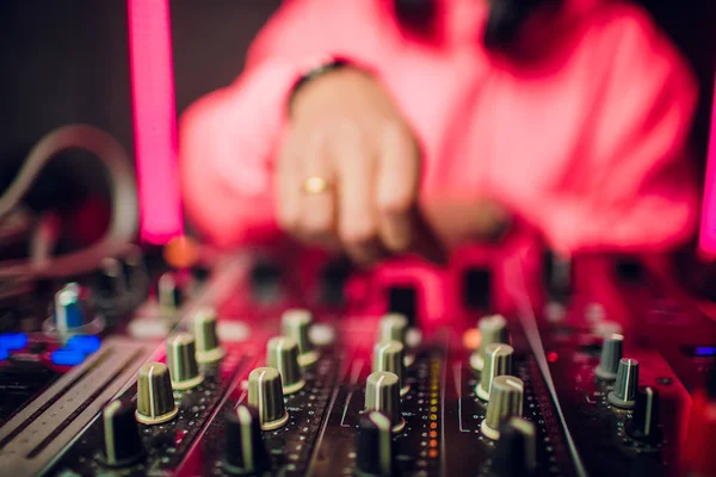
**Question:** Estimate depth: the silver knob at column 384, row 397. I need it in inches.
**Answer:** It's about 9.0 in away.

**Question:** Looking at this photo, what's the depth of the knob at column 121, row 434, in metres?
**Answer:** It's roughly 0.219 m from the lens.

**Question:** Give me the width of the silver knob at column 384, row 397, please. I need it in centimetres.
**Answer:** 1.1 cm or so.

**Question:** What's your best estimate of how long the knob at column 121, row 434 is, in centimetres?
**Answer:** I make the knob at column 121, row 434 about 1.9 cm.

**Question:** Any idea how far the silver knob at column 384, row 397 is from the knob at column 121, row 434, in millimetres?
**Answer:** It's about 78 mm.

